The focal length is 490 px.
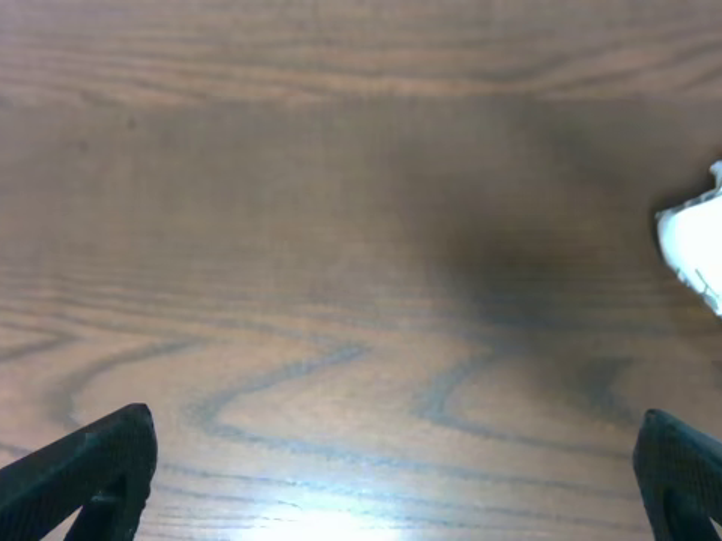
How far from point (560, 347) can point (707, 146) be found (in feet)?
0.561

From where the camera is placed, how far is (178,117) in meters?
0.376

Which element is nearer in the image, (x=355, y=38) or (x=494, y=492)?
(x=494, y=492)

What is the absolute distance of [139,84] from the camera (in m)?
0.390

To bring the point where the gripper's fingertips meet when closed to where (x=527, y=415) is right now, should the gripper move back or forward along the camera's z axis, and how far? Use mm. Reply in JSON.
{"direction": "forward", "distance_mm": 182}

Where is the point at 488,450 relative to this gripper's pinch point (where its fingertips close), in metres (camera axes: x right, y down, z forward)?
(0.067, 0.068, 0.180)

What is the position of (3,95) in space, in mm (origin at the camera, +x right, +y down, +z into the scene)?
(-285, -140, 407)

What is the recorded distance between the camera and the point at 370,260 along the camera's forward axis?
31.9 centimetres

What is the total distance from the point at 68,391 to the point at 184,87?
23.2cm

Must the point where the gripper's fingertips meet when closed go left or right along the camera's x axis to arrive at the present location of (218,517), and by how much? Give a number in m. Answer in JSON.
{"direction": "left", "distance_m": 0.088}

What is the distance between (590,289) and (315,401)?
182 millimetres

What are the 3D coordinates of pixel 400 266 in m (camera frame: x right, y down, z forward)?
(0.026, -0.003, 0.315)

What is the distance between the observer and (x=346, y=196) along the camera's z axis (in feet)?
1.101

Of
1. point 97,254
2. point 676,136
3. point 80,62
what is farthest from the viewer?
point 80,62

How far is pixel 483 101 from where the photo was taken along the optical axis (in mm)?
341

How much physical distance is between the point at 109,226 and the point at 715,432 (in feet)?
1.337

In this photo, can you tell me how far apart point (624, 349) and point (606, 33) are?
0.230 metres

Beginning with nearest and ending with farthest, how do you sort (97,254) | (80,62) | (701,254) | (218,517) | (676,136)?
(701,254)
(218,517)
(676,136)
(97,254)
(80,62)

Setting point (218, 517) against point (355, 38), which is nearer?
point (218, 517)

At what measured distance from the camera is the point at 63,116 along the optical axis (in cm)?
39.2

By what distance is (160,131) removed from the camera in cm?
37.4

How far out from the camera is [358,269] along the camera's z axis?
1.046 feet

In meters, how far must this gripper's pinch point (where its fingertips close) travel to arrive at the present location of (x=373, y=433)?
0.203

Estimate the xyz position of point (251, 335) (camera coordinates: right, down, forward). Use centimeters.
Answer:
(-6.9, 4.2, 31.7)

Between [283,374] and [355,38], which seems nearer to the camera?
[283,374]

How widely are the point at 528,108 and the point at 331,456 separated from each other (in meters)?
0.264

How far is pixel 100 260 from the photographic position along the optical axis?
350 millimetres
